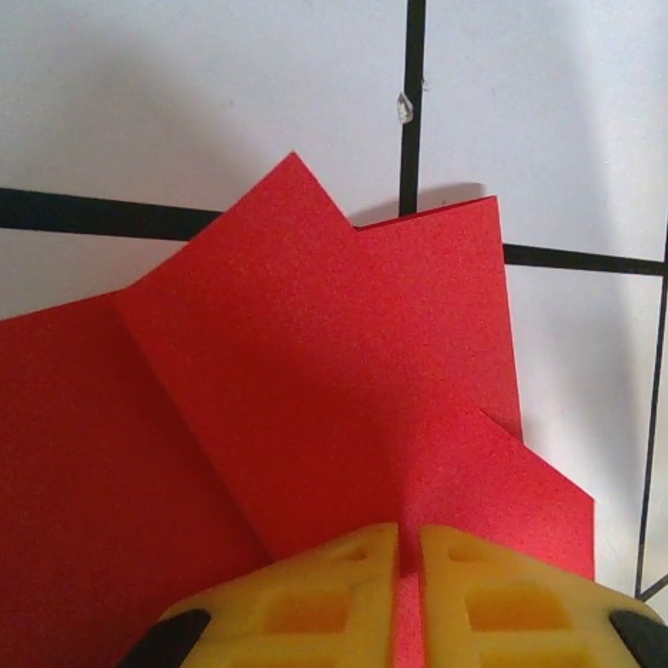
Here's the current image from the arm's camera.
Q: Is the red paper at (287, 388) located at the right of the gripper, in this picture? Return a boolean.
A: False
